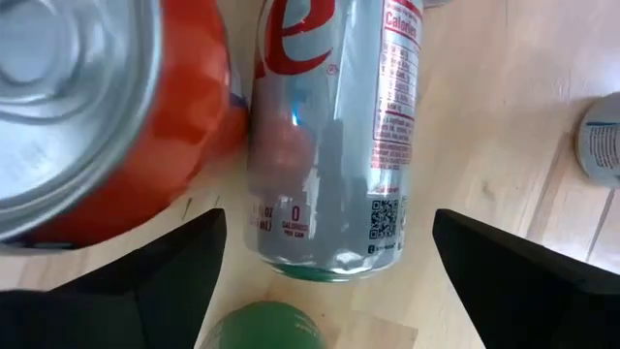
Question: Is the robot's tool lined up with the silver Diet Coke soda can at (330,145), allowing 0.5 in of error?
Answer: No

